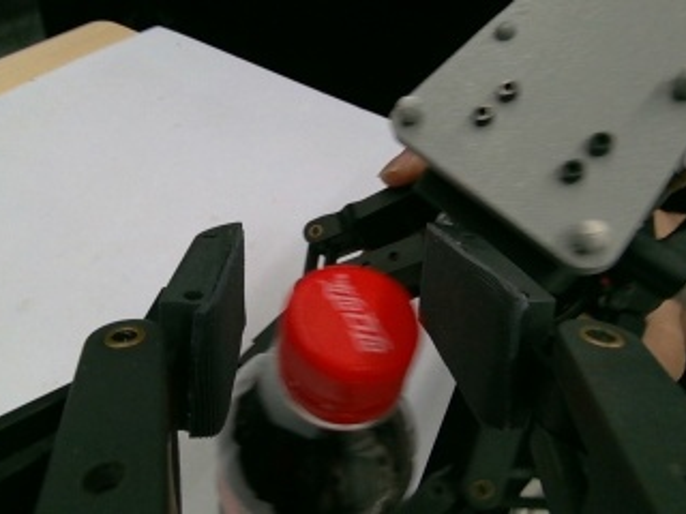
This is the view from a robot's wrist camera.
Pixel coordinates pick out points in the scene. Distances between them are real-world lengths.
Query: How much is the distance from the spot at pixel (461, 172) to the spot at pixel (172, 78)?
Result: 485 mm
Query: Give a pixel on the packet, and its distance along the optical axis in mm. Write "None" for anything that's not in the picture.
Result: None
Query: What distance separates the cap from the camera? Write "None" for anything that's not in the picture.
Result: 96 mm
